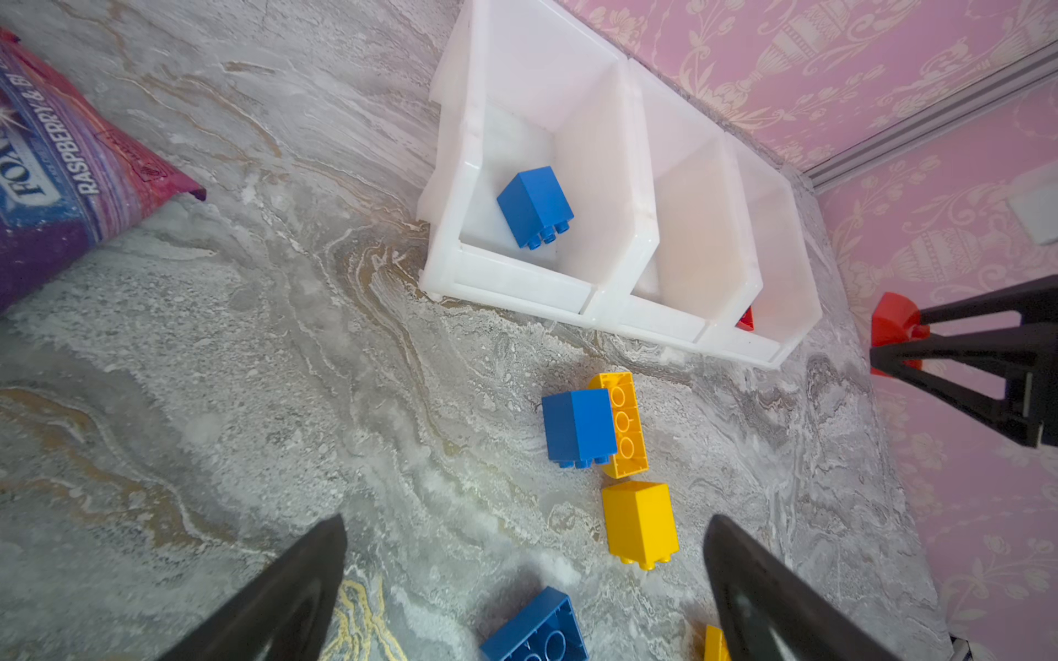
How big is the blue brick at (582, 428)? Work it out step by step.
True size ~ 4.3 cm
Opposite edges: (545, 434), (613, 425)
Size in pixels = sqrt((613 - 545)**2 + (434 - 425)**2) = 69 px
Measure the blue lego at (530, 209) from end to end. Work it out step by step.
True size ~ 4.3 cm
Opposite edges: (507, 220), (564, 194)
Size in pixels = sqrt((564 - 507)**2 + (220 - 194)**2) = 63 px
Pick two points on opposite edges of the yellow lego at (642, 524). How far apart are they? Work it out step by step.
True size ~ 4.4 cm
Opposite edges: (607, 531), (674, 519)
Size in pixels = sqrt((674 - 607)**2 + (531 - 519)**2) = 68 px
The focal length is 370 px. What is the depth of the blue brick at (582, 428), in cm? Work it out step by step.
Depth = focal length * true size / size in pixels = 370 * 4.3 / 69 = 23.1 cm
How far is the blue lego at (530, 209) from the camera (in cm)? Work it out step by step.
Depth = focal length * true size / size in pixels = 370 * 4.3 / 63 = 25.3 cm
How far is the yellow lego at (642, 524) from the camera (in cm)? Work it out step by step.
Depth = focal length * true size / size in pixels = 370 * 4.4 / 68 = 23.9 cm
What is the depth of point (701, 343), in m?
0.307
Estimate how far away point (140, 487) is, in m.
0.141
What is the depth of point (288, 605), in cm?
7.4
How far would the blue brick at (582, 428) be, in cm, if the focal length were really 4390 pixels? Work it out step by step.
Depth = focal length * true size / size in pixels = 4390 * 4.3 / 69 = 273.6 cm
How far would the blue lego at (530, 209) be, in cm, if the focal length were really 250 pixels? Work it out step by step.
Depth = focal length * true size / size in pixels = 250 * 4.3 / 63 = 17.1 cm
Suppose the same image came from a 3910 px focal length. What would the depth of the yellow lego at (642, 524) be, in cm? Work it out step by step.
Depth = focal length * true size / size in pixels = 3910 * 4.4 / 68 = 253.0 cm
